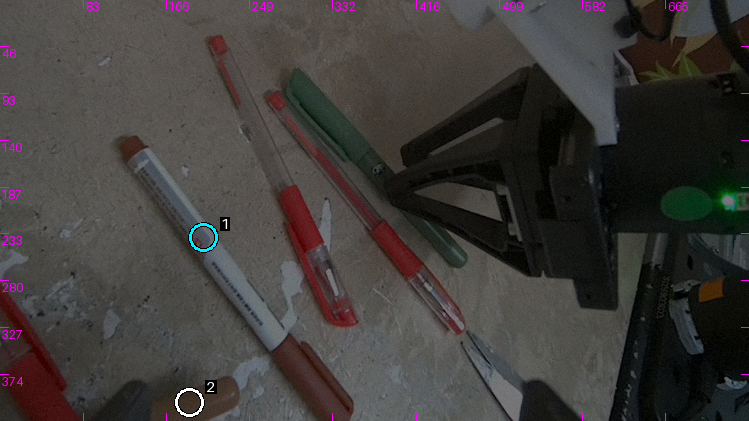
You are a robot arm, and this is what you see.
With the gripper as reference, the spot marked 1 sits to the left.
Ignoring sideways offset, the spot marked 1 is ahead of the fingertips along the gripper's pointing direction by 9.2 cm.
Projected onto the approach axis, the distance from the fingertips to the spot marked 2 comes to 3.9 cm.
